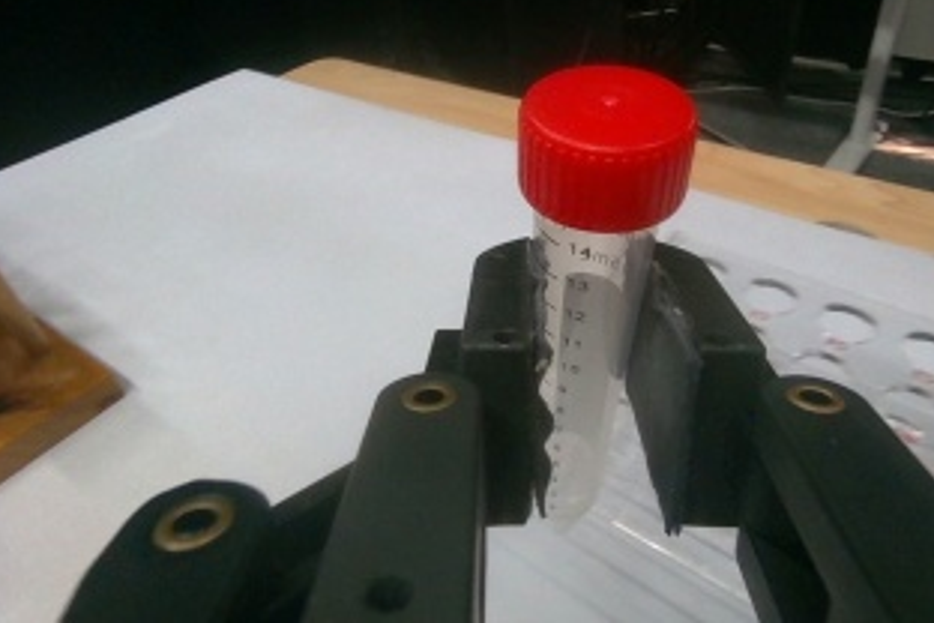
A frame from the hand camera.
**Any idea how wide the red cap at (606, 115) is, in mm?**
Around 17 millimeters.

**Depth reading at the red cap at (606, 115), in mm?**
Around 64 millimeters.

